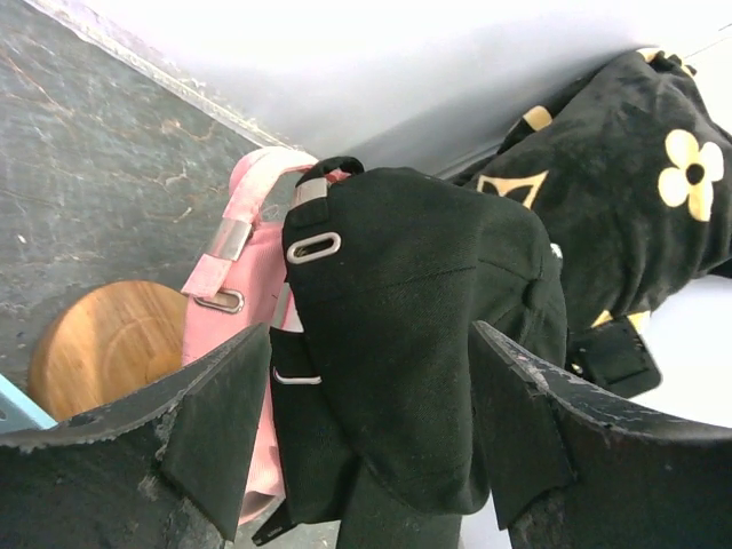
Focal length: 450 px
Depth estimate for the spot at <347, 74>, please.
Approximately 22.1 in.
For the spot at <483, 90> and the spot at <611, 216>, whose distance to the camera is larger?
Probably the spot at <483, 90>.
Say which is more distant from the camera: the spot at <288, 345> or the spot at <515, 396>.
That's the spot at <288, 345>.
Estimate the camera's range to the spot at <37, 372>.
10.5 in or so.
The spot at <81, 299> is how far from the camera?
The depth is 11.8 in.
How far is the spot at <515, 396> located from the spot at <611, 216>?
Looks like 21.5 in.
